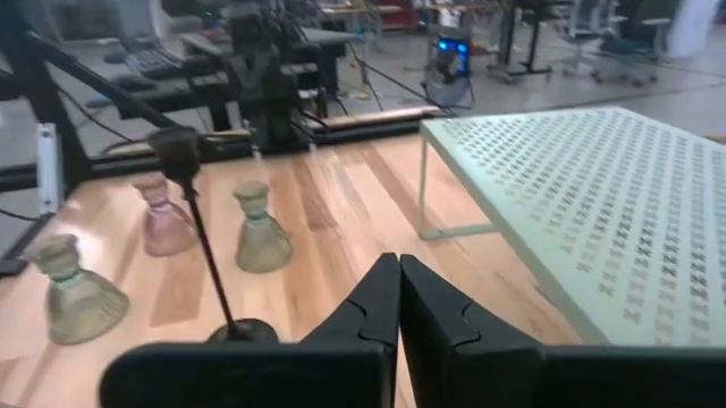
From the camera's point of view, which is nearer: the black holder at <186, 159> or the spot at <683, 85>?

The black holder at <186, 159>.

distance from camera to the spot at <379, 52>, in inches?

About 174.3 in.

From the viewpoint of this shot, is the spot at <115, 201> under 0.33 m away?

No.

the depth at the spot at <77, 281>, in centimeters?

About 34.3 cm.

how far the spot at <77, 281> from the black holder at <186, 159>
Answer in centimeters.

About 22.3 cm.

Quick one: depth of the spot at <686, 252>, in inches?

About 7.5 in.

